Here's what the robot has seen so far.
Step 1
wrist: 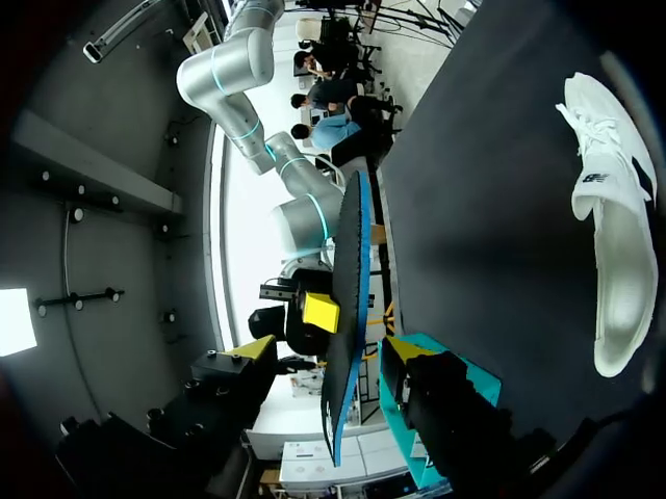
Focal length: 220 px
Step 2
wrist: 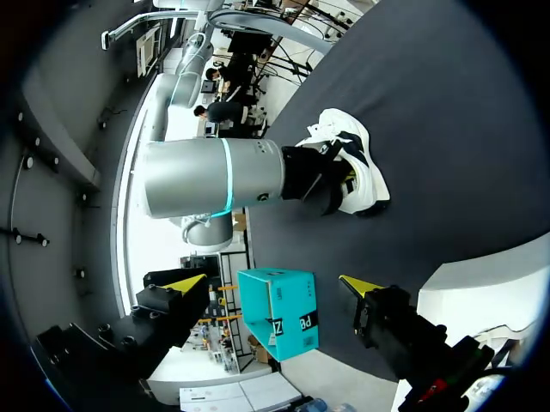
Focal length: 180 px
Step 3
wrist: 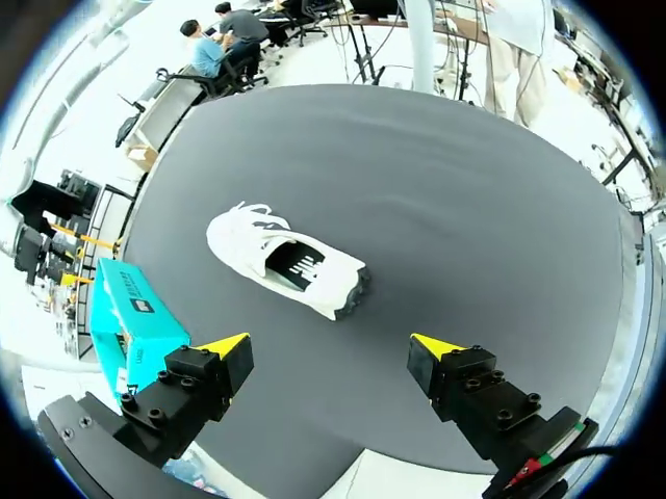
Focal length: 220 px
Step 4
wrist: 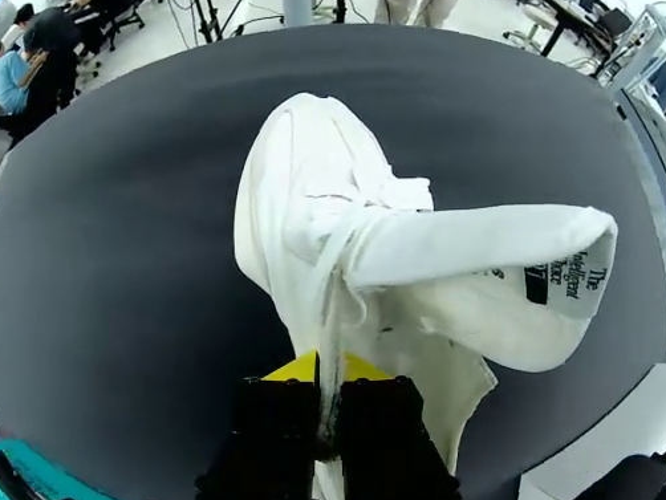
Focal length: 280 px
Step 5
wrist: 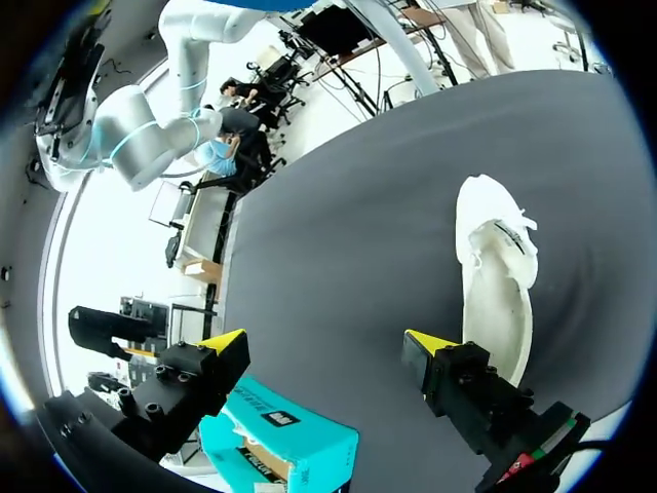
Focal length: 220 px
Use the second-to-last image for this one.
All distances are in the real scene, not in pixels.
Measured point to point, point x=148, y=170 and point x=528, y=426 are 0.5 meters apart.
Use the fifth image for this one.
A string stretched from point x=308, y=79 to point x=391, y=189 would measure 3.9 meters.
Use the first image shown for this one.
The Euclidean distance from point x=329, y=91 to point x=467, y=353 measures 2.8 meters.
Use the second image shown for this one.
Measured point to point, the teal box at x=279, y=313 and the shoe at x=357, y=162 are 0.4 meters apart.
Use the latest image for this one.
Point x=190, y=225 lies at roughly 2.1 meters from the camera.
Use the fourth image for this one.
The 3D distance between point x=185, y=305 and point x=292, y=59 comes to 0.3 meters.
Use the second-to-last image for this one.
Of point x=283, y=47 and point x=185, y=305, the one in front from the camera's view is point x=185, y=305.
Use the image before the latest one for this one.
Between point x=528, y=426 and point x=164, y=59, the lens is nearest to point x=528, y=426.
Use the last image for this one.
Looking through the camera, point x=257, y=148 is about 2.2 meters away.
